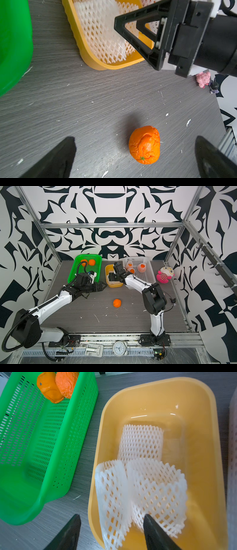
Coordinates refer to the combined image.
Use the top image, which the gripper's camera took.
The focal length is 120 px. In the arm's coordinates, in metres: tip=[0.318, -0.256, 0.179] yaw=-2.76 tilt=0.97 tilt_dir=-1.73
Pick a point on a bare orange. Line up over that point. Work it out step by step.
Bare orange: pixel (144, 145)
Where the gripper would land: (76, 129)
Error right in the picture: about 0.109 m
Error up in the picture: about -0.027 m
Picture right, in the arm's axes = (cos(yaw), sin(yaw)) = (cos(-2.76), sin(-2.76)) = (-0.928, -0.372)
Picture up, in the arm's axes = (-sin(yaw), cos(yaw)) = (0.372, -0.928)
Move = error right * picture right + error up * picture up = 0.109 * (-0.928, -0.372) + (-0.027) * (0.372, -0.928) = (-0.111, -0.015) m
Goal = tip + move = (0.318, -0.256) + (-0.111, -0.015) = (0.207, -0.271) m
Distance to move = sqrt((-0.111)^2 + (-0.015)^2) = 0.112 m
Lined up already (within 0.02 m)? 0.112 >= 0.02, so no
